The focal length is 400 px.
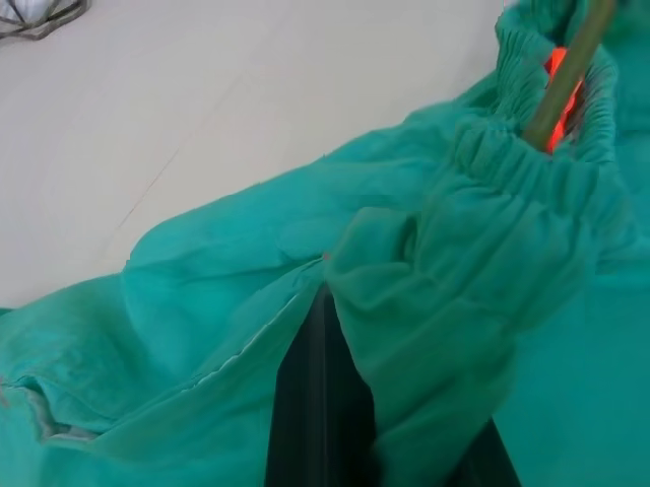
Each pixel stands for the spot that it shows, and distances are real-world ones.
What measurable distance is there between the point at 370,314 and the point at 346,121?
0.215m

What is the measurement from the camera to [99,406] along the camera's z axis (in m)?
0.147

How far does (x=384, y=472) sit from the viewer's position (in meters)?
0.059

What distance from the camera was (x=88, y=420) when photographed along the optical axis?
0.481 feet

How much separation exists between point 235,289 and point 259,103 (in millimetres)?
161

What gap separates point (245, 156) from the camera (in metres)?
0.260

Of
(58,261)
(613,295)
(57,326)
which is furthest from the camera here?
(58,261)

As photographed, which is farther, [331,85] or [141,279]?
[331,85]

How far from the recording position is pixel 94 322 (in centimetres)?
17.4

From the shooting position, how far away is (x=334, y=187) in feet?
0.579

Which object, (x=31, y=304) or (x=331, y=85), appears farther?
(x=331, y=85)

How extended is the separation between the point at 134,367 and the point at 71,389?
22mm

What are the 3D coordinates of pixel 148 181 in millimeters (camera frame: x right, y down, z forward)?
(-116, -43, 261)

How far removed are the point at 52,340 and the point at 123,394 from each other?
42 mm

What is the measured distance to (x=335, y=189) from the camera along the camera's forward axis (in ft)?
0.576

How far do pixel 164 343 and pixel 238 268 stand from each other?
0.044 metres

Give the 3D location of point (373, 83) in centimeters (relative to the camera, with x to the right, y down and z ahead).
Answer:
(3.3, -11.3, 27.6)

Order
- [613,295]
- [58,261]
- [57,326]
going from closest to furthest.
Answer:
[613,295]
[57,326]
[58,261]

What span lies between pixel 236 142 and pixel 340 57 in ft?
0.345

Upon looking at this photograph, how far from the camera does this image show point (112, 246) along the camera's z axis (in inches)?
9.43

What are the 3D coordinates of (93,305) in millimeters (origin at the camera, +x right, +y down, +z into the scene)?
(-107, 28, 183)

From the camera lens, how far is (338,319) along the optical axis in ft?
0.224
